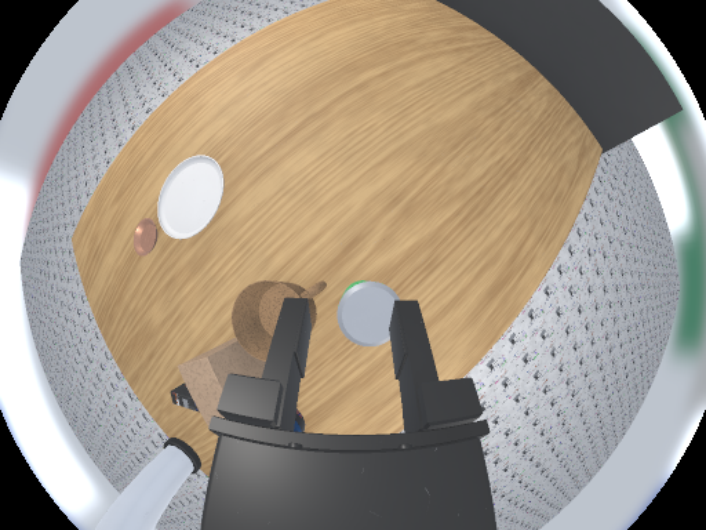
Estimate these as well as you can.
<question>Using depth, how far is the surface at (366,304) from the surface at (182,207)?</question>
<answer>13.7 inches</answer>
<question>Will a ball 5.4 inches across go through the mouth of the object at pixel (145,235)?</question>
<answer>No</answer>
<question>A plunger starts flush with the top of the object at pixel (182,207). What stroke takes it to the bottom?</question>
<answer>0.4 inches</answer>
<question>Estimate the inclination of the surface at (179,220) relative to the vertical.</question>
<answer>90°</answer>
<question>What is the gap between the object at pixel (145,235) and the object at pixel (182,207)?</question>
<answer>0.4 inches</answer>
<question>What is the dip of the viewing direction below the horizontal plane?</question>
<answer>87°</answer>
